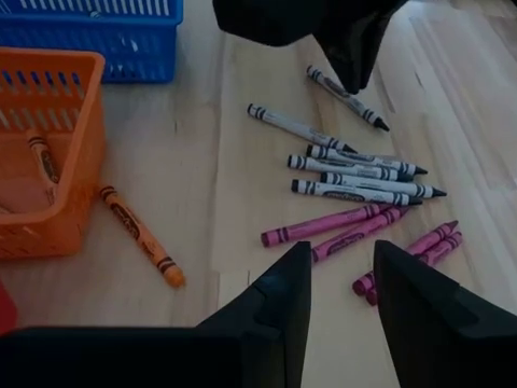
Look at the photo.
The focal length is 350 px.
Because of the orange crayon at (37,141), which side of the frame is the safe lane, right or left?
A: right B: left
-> A
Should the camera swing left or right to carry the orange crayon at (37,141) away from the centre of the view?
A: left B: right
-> B
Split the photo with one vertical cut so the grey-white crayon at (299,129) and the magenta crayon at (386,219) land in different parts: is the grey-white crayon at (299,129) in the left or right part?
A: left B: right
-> A
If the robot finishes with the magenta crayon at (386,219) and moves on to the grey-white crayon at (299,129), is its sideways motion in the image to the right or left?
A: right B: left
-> B
